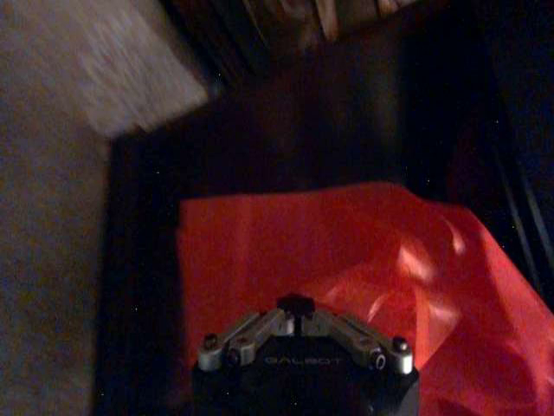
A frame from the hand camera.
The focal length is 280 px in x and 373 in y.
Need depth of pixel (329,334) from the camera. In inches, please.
6.1 inches
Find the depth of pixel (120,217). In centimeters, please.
49.2 centimeters
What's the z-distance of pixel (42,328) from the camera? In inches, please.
16.0 inches
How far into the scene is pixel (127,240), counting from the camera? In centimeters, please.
47.7 centimeters
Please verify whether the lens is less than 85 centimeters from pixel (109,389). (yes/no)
yes
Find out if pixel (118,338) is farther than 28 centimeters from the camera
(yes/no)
yes
